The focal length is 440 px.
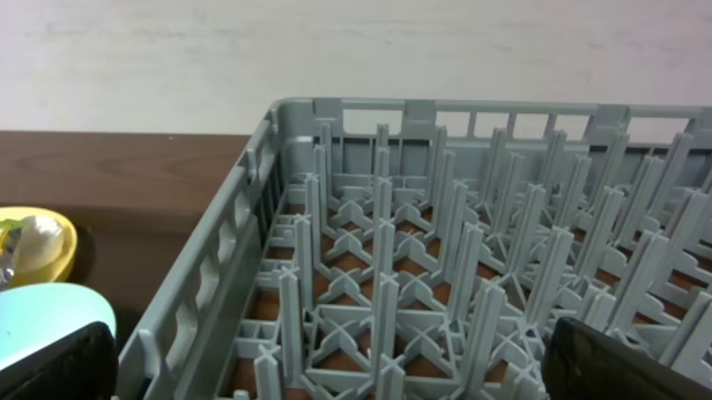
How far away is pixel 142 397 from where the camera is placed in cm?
18.2

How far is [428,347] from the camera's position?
0.286 meters

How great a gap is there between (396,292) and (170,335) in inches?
4.45

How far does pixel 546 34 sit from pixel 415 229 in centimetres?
31.9

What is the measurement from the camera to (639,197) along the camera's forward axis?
0.434 meters

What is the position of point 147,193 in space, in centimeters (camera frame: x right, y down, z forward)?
(-23.0, -0.7, 46.7)

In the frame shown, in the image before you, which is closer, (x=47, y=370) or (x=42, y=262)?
(x=47, y=370)

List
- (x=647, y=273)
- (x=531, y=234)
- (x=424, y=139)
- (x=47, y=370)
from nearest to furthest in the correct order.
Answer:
1. (x=47, y=370)
2. (x=647, y=273)
3. (x=531, y=234)
4. (x=424, y=139)

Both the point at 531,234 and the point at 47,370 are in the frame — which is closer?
the point at 47,370

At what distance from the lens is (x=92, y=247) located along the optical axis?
38.1 centimetres

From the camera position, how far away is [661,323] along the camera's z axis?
1.060ft

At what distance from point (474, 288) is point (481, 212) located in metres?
0.134

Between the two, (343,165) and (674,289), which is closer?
(674,289)

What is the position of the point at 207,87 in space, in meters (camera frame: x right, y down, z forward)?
(-0.199, -0.151, 0.572)

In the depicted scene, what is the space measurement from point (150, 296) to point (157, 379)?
0.164 metres

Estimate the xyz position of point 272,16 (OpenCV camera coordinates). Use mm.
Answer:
(-103, -224, 529)

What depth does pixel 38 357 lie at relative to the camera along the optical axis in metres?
0.073

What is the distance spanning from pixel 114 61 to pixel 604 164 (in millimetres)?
600

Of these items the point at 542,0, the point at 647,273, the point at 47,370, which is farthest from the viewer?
the point at 542,0

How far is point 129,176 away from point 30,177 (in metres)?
0.117

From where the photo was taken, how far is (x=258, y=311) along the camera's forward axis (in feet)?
1.064

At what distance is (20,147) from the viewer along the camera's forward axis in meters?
0.556

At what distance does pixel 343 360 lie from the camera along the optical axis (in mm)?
286
